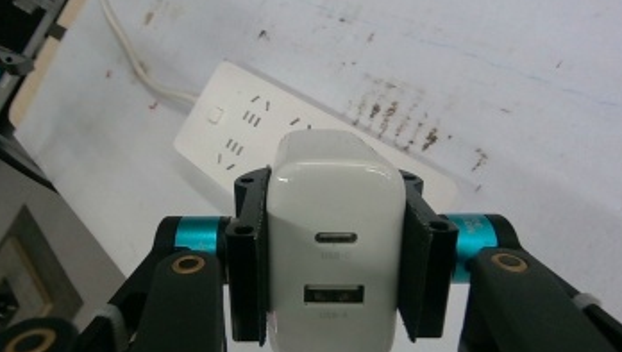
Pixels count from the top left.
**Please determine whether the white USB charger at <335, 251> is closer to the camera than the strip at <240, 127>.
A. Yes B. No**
A

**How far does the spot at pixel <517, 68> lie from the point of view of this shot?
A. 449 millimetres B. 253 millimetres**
B

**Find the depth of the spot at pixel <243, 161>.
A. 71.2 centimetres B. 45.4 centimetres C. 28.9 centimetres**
C

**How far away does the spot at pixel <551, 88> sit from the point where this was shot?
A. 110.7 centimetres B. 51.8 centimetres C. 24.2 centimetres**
C

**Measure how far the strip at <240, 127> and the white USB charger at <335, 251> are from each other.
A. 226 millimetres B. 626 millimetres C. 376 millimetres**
A

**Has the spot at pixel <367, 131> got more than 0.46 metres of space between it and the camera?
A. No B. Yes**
A

